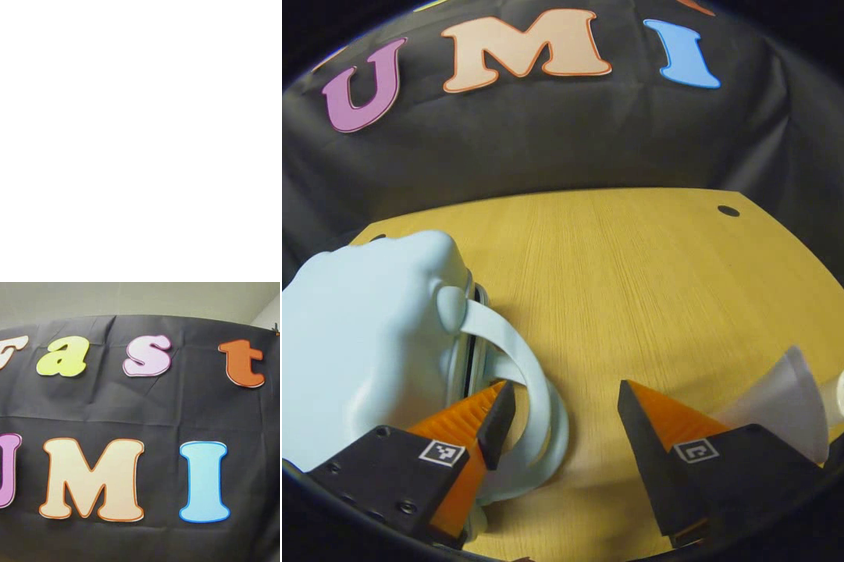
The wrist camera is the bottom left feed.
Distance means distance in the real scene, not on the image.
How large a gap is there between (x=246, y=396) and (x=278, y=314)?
55.60 inches

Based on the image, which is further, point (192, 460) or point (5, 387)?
point (5, 387)

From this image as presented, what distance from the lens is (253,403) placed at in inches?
34.43

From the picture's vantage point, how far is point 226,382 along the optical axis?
0.92 m

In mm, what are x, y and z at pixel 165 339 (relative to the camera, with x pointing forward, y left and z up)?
(1031, -97, 435)

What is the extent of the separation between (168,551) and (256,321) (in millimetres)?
2453

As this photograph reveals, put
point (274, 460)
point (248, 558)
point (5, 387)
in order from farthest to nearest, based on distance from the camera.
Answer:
point (5, 387), point (274, 460), point (248, 558)

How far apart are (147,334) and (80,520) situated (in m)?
0.92

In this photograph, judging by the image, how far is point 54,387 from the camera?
0.95 m

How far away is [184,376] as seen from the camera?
3.072 ft

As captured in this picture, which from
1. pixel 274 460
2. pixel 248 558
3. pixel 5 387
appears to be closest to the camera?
pixel 248 558

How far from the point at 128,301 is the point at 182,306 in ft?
1.81

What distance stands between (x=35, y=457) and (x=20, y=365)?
0.54m

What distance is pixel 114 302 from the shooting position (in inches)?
88.48

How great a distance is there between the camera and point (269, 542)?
654 millimetres

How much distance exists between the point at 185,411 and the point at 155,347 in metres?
0.38

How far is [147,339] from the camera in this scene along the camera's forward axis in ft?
3.40

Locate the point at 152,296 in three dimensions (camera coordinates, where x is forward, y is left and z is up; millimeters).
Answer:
(2145, -47, 1479)

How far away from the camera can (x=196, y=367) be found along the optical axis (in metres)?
0.95

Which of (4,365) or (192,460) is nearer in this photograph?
(192,460)

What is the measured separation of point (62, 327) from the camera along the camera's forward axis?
3.647ft

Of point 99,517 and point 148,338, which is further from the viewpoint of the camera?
point 148,338

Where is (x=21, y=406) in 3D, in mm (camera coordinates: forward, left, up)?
(924, 501, 99)
